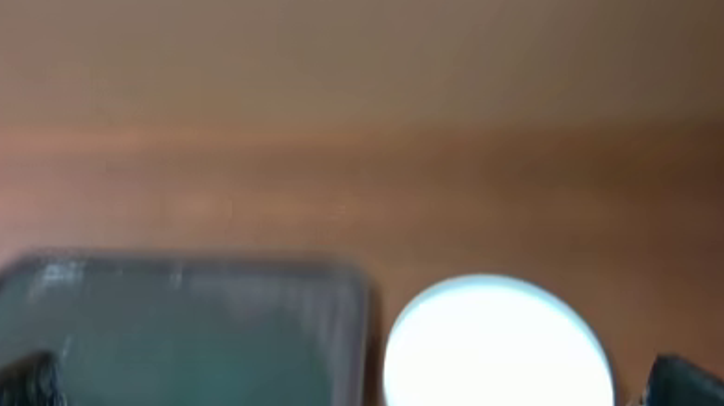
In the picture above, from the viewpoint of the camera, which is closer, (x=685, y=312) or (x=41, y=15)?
(x=685, y=312)

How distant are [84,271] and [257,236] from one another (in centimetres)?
18.6

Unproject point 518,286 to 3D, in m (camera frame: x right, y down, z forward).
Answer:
(0.154, 0.081, 0.600)

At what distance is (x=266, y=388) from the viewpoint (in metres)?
0.536

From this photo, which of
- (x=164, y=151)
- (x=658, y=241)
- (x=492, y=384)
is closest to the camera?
(x=492, y=384)

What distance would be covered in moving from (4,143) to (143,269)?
1.152 feet

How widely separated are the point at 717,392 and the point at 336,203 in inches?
24.69

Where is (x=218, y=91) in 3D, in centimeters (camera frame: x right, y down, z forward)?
(-19.0, -14.8, 78.7)

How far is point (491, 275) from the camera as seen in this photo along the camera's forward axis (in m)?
0.614

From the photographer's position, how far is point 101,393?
21.24 inches

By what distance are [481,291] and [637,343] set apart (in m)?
0.144

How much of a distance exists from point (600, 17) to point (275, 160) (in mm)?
425

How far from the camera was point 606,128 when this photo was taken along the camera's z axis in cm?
77.3

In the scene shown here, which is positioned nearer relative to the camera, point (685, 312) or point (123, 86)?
point (685, 312)

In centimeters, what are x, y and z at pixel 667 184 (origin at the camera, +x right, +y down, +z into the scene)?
(35.2, -2.2, 69.6)

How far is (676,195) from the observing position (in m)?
0.683

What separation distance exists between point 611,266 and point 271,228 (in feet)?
1.182

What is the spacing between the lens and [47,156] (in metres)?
0.792

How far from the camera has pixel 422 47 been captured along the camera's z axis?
72.5 centimetres

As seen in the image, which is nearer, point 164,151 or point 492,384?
point 492,384

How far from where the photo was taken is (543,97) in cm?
76.8

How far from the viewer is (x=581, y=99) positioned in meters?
0.767

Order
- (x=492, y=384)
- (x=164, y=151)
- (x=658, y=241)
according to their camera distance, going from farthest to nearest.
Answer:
(x=164, y=151) > (x=658, y=241) > (x=492, y=384)
